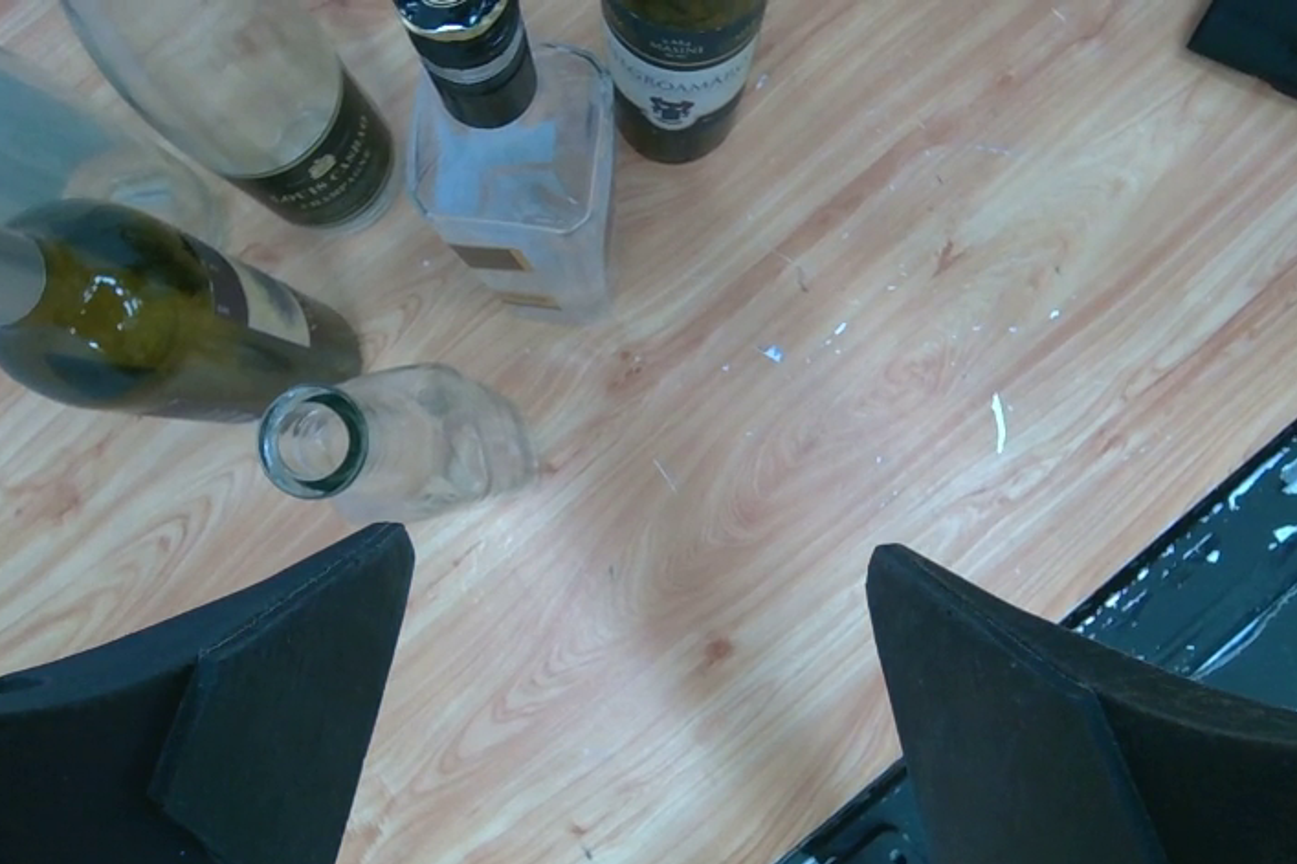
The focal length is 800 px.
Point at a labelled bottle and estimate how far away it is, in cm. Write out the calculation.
Pixel: (131, 321)
Endpoints: (89, 408), (113, 204)
Size in pixels = sqrt((113 - 89)**2 + (408 - 204)**2) = 205 px
Real size ~ 7.1 cm
Distance = focal length * real size / size in pixels = 800 * 7.1 / 205 = 27.7 cm
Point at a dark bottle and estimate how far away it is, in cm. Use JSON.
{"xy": [681, 41], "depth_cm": 32.2}
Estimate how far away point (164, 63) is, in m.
0.285
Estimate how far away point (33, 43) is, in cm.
46.3
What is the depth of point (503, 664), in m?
0.455
